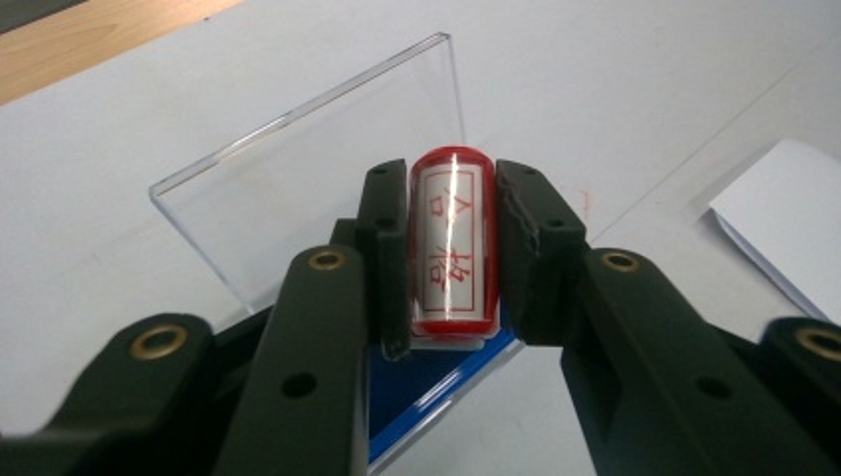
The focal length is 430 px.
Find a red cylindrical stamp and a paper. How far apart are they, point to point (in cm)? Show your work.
Red cylindrical stamp: pixel (453, 195), depth ≈ 10.6 cm
Paper: pixel (778, 207), depth ≈ 25.4 cm
Difference in the image plane ≈ 20.5 cm
Depth difference = 25.4 − 10.6 = 14.8 cm
Distance = √(difference in the image plane² + depth difference²) = √(20.5² + 14.8²) = 25.3 cm
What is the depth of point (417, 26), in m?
0.316
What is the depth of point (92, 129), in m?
0.264
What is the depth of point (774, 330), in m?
0.064
